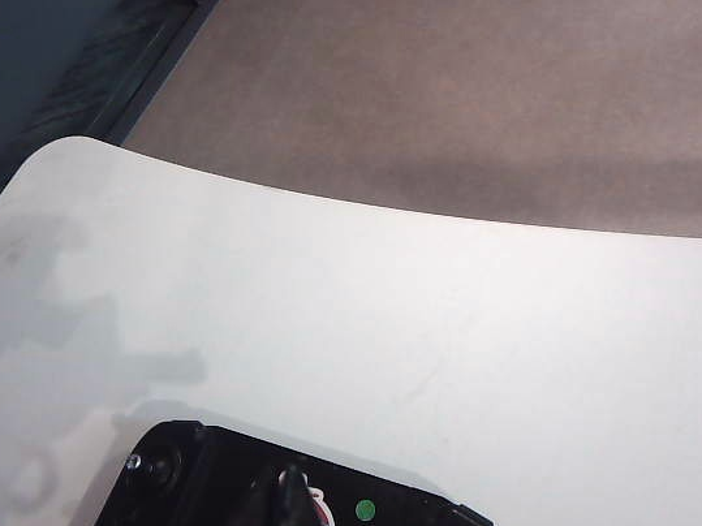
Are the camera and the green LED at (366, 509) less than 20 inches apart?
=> Yes.
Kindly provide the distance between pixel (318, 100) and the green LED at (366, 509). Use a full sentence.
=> The distance separating pixel (318, 100) and the green LED at (366, 509) is roughly 52.9 inches.
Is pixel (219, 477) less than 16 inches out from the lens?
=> Yes.
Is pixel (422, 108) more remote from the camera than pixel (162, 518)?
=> Yes.
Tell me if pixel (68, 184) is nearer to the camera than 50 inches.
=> Yes.
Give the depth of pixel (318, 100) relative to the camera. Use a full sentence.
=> From the viewpoint of this photo, pixel (318, 100) is 60.0 inches away.
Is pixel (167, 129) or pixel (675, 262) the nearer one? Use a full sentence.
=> In this photo, of pixel (167, 129) and pixel (675, 262), the one closer to the camera is pixel (675, 262).
